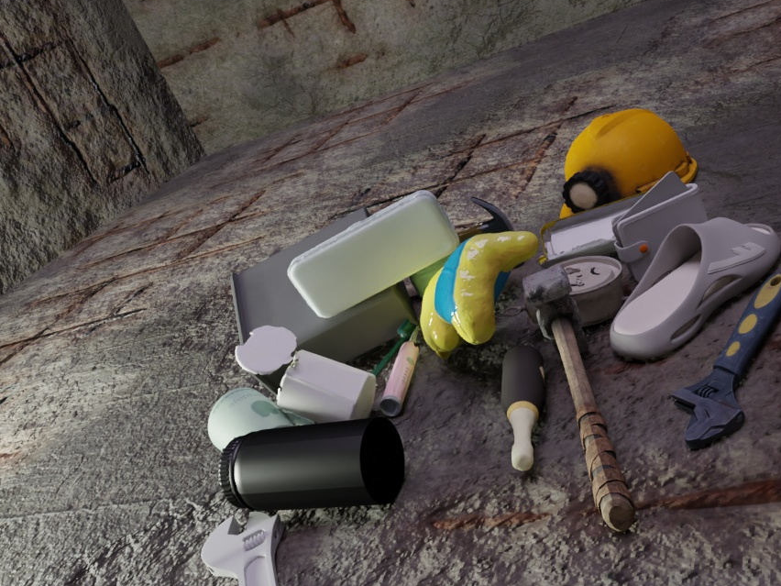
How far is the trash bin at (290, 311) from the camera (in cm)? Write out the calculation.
Edge pixels: (232, 285), (369, 214)
Real span parallel to the image plane ~ 21.5 cm
Span in the image = sqrt((369 - 232)**2 + (285 - 214)**2) = 154 px
Focal length ~ 840 px
Distance from the camera = focal length * real span / span in the image = 840 * 21.5 / 154 = 117.3 cm
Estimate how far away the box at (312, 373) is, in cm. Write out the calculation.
Edge pixels: (238, 344), (370, 415)
Real span parallel to the image plane ~ 17.5 cm
Span in the image = sqrt((370 - 238)**2 + (415 - 344)**2) = 150 px
Distance from the camera = focal length * real span / span in the image = 840 * 17.5 / 150 = 98.0 cm
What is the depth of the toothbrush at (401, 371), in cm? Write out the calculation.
Edge pixels: (416, 326), (387, 416)
Real span parallel to the image plane ~ 12.2 cm
Span in the image = sqrt((416 - 387)**2 + (416 - 326)**2) = 95 px
Distance from the camera = focal length * real span / span in the image = 840 * 12.2 / 95 = 107.9 cm
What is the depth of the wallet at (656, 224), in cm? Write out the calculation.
Edge pixels: (618, 257), (698, 186)
Real span parallel to the image plane ~ 13.1 cm
Span in the image = sqrt((698 - 618)**2 + (257 - 186)**2) = 107 px
Distance from the camera = focal length * real span / span in the image = 840 * 13.1 / 107 = 102.8 cm
